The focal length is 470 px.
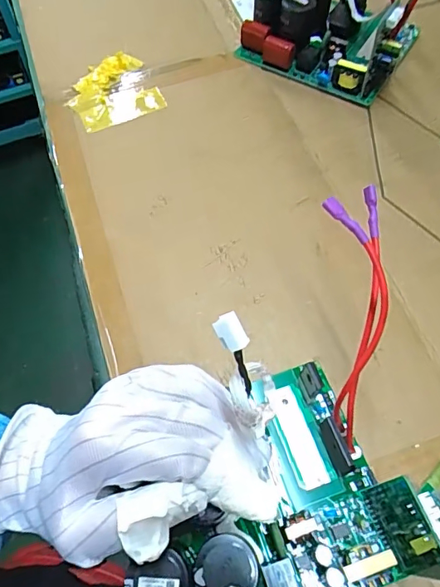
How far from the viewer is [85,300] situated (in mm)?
345

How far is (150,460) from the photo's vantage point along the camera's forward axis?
0.20m

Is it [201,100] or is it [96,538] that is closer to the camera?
[96,538]

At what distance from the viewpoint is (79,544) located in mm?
206

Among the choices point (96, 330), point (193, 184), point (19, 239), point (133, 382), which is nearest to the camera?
point (133, 382)

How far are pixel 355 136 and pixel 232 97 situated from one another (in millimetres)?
113

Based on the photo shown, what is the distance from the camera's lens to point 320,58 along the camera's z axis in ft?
1.42

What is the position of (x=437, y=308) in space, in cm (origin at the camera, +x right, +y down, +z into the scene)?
(15.0, 1.0, 33.0)

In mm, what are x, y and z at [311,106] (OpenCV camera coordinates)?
(83, -168, 422)

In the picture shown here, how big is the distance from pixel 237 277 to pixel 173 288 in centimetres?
4.7

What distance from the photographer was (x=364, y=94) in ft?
1.36

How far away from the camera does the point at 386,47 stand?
0.38 m

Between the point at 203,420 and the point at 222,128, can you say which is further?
the point at 222,128

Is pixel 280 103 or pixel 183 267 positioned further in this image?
pixel 280 103

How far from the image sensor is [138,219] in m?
0.36

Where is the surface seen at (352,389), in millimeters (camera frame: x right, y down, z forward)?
(71, 52, 257)

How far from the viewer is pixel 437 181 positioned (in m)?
0.38

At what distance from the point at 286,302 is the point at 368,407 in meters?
0.09

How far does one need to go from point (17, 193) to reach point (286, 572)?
3.838 feet

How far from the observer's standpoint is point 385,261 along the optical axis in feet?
1.13

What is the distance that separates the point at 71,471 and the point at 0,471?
0.229 ft

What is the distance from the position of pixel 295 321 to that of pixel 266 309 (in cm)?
2.1

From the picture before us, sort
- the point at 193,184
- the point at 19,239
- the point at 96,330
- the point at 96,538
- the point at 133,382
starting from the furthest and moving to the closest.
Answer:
the point at 19,239 > the point at 193,184 > the point at 96,330 > the point at 133,382 > the point at 96,538
